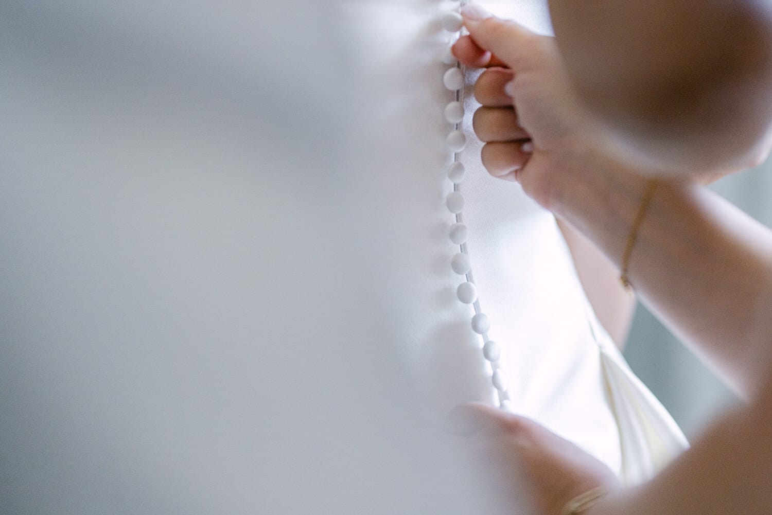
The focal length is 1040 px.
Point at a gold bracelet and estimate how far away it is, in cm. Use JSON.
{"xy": [634, 233], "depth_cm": 53.0}
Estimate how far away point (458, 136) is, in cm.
49.4
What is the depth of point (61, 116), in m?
0.42
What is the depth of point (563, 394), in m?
0.56
